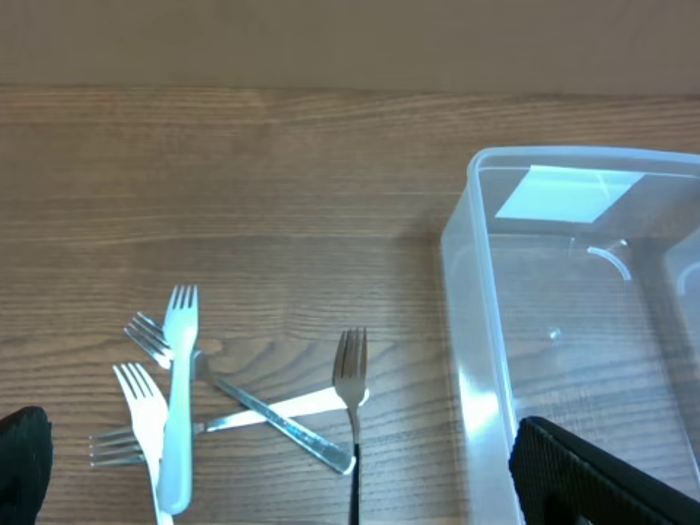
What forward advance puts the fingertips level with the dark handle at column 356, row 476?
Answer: 155mm in the pointing direction.
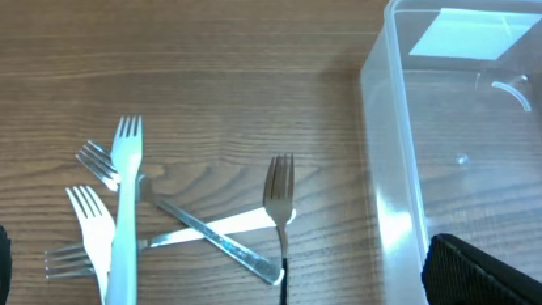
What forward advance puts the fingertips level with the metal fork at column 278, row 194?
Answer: 210mm in the pointing direction.
